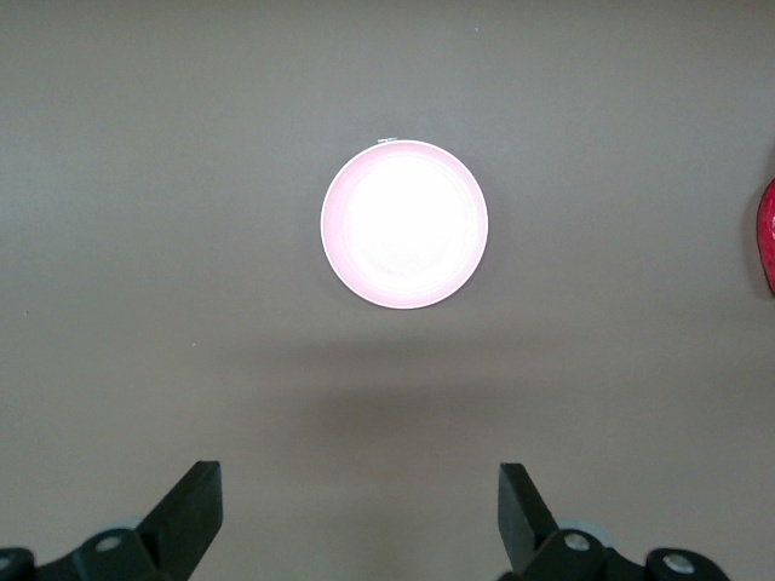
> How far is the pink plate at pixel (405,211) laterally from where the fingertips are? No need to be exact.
right: 3 cm
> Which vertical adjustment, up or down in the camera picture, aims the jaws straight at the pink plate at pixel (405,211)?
up
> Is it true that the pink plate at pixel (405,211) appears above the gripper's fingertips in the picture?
yes
